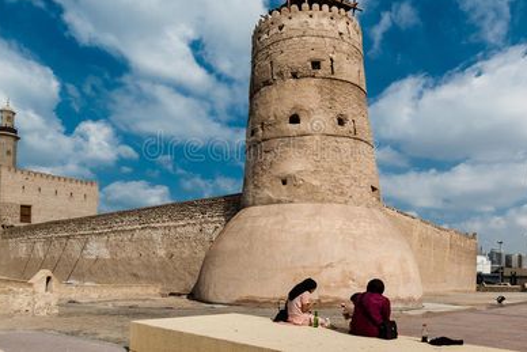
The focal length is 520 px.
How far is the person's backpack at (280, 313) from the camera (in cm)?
789.6
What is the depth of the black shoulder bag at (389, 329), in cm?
645.7
